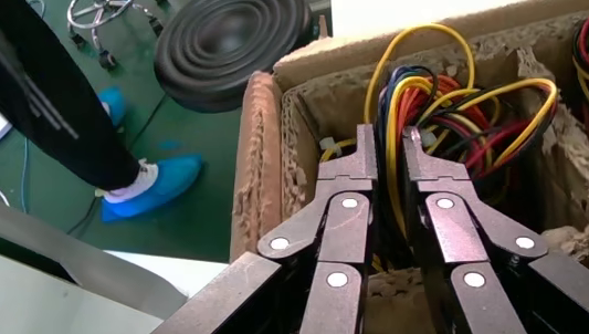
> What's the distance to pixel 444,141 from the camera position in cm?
17.8 cm
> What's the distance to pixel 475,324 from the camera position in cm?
7.8 cm
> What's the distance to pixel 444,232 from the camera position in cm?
10.2 cm
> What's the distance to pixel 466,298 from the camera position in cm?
8.3 cm
